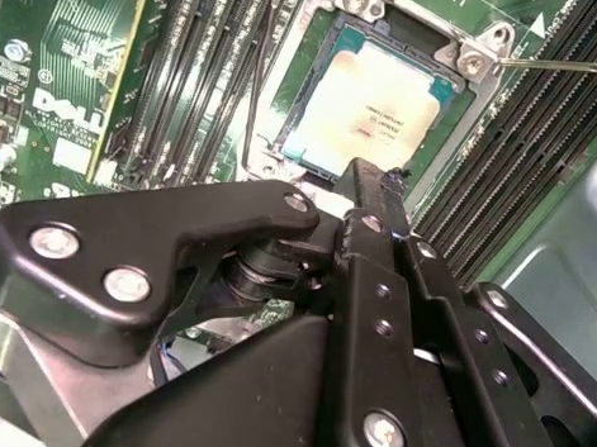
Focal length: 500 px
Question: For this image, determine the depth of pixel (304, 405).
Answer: The picture puts pixel (304, 405) at a depth of 0.069 metres.

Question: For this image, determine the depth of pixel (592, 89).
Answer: The picture puts pixel (592, 89) at a depth of 0.173 metres.

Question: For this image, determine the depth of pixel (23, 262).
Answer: The picture puts pixel (23, 262) at a depth of 0.065 metres.

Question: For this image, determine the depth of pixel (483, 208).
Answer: The picture puts pixel (483, 208) at a depth of 0.204 metres.

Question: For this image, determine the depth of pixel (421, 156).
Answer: The picture puts pixel (421, 156) at a depth of 0.193 metres.

